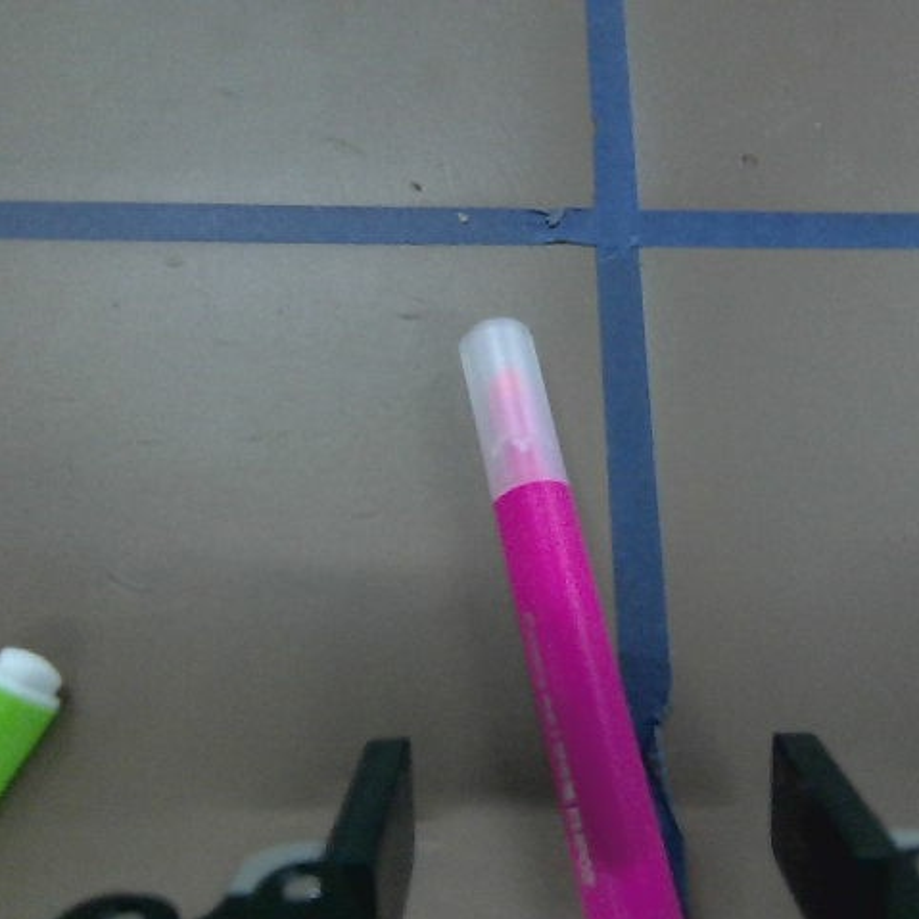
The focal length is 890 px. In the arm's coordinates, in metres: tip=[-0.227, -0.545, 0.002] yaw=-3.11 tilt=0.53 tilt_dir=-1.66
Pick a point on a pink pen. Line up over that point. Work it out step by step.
Pink pen: pixel (624, 877)
Going straight down, the gripper lands at: (589, 781)
Offset right in the picture: about 0.004 m
Offset up in the picture: about -0.015 m
Picture right, in the arm's axes = (cos(yaw), sin(yaw)) = (cos(-3.11), sin(-3.11)) = (-1.000, -0.032)
Picture up, in the arm's axes = (-sin(yaw), cos(yaw)) = (0.032, -1.000)
Move = offset right * picture right + offset up * picture up = 0.004 * (-1.000, -0.032) + (-0.015) * (0.032, -1.000) = (-0.004, 0.015) m
Goal = tip + move = (-0.227, -0.545) + (-0.004, 0.015) = (-0.231, -0.530) m
Distance to move = sqrt((-0.004)^2 + 0.015^2) = 0.016 m
Lined up already (within 0.02 m)? 0.016 < 0.02, so yes
